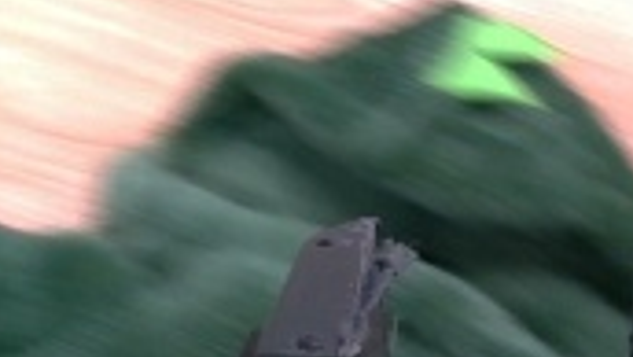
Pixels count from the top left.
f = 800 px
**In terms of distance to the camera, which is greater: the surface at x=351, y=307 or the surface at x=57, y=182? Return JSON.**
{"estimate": "surface at x=57, y=182"}

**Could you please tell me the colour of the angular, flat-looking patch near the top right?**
It is bright light green.

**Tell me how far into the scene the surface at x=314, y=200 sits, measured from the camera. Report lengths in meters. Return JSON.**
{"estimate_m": 0.187}

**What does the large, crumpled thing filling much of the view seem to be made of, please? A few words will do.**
Soft fabric or cloth

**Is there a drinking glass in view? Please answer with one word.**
No

